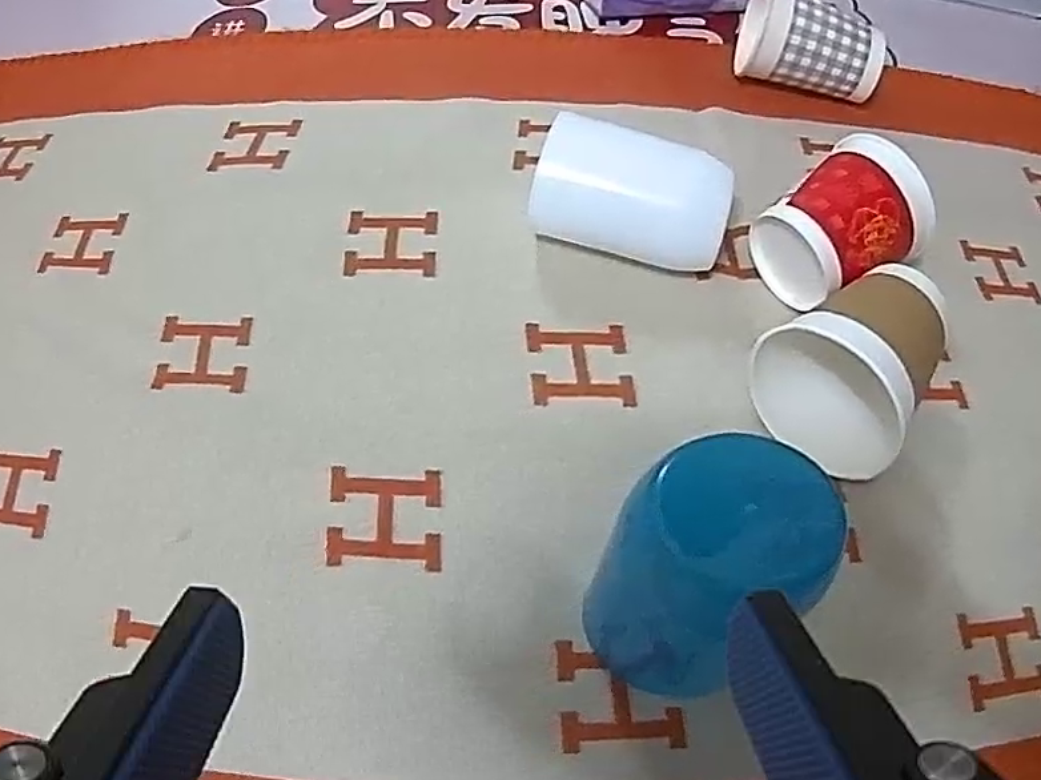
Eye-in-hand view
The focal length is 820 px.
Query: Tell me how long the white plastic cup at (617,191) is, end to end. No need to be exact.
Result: 0.10m
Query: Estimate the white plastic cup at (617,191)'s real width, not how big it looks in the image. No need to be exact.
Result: 0.06m
